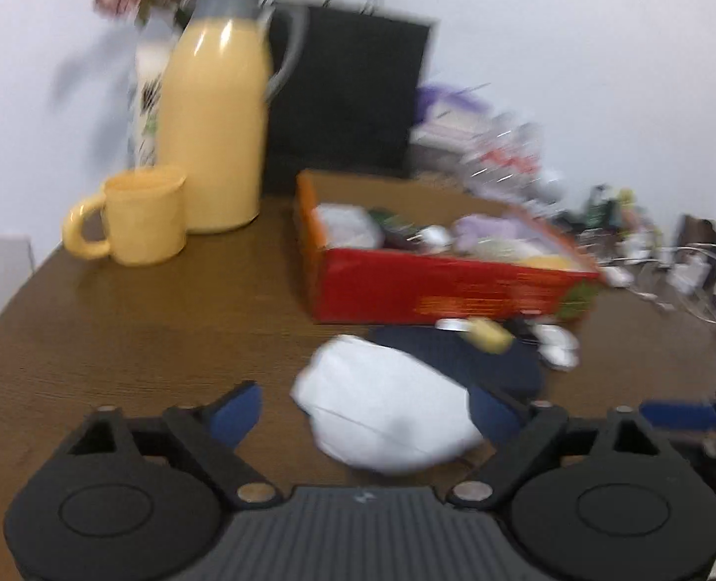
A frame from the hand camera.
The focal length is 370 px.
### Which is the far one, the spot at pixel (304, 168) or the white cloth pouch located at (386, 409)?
spot at pixel (304, 168)

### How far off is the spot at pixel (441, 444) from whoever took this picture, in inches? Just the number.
7.6

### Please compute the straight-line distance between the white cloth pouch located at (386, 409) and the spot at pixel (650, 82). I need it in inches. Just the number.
41.3

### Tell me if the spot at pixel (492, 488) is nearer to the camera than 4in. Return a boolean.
true

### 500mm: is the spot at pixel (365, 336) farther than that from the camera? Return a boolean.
false

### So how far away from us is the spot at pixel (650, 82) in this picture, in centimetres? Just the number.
61.6

